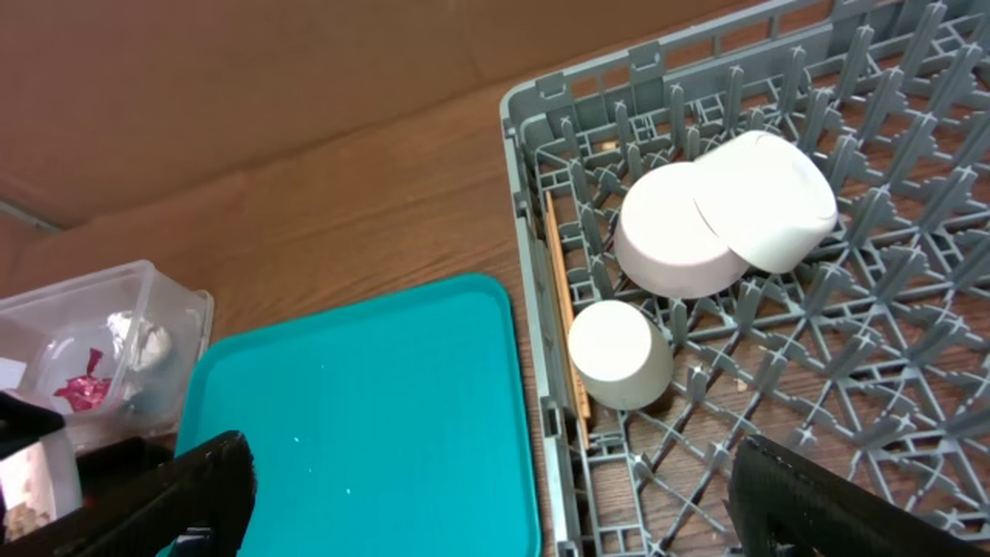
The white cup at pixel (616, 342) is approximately 5.9 cm in width.
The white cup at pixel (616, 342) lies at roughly 33.8 cm from the camera.
